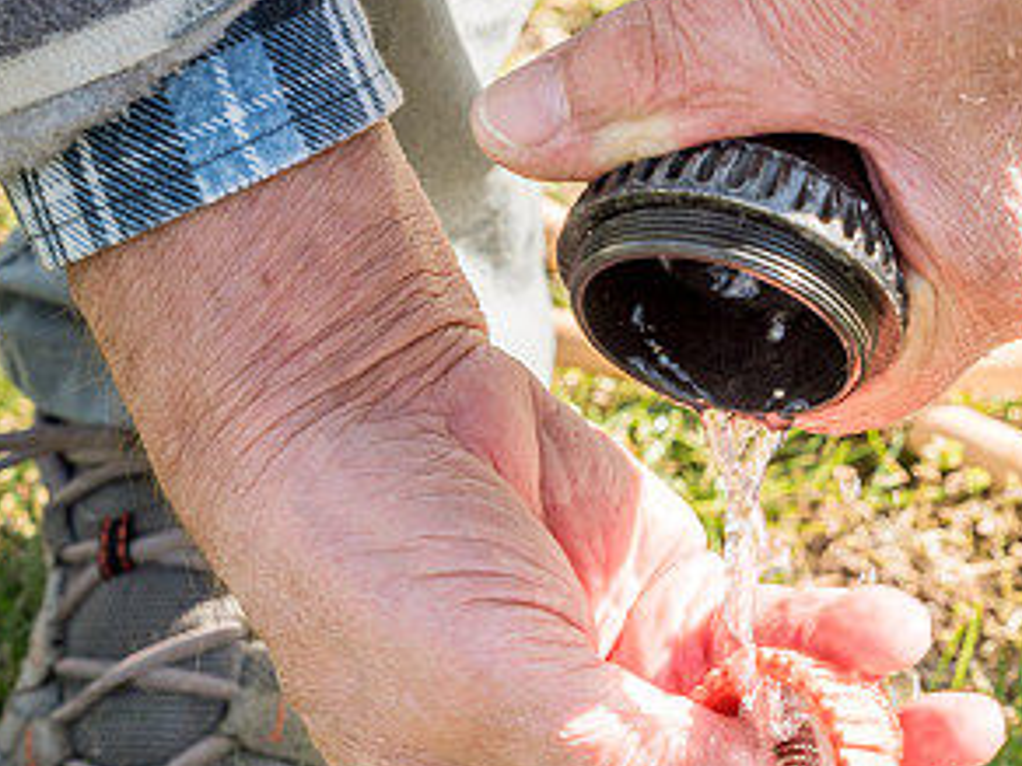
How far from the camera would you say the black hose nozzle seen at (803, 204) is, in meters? About 0.623 meters
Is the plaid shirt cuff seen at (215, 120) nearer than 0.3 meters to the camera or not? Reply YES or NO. NO
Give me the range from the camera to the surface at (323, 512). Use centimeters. About 66.6 centimeters
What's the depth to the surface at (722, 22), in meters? About 0.646 meters
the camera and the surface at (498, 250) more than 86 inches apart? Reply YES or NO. NO
